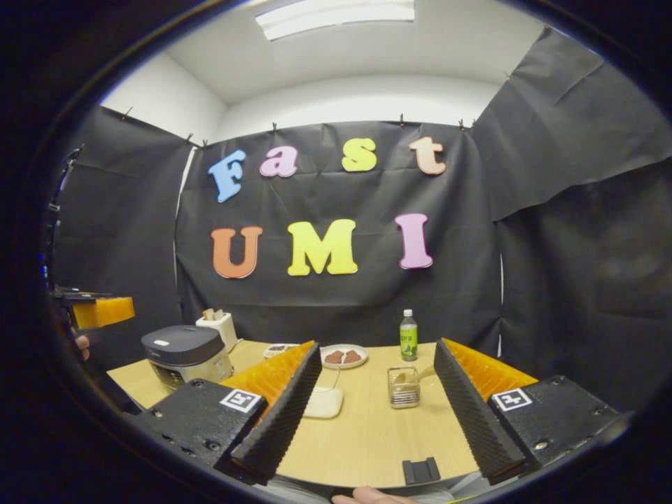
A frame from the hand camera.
Operator: Estimate the true distance between the spot at column 226, row 278 and the spot at column 339, row 150. I need it in cm. Leave out the unit.
Robot: 102.9
Operator: Find the depth of the spot at column 226, row 278. I need it in cm. Leave out the unit.
Robot: 106.4
Operator: Which object has the greater depth, the spot at column 339, row 150 or the spot at column 509, row 178?
Robot: spot at column 339, row 150
Operator: How far off is the spot at column 503, row 274 from whoever took this picture? I need it in cm. Leave out the unit.
Robot: 89.0
Operator: Using depth, how far is the spot at column 411, row 100 from the spot at column 348, row 146? I need it in cm. Leave out the unit.
Robot: 77.4
Operator: Need depth of the spot at column 411, row 100 from the camera. I need it in cm. Leave out the unit.
Robot: 127.8
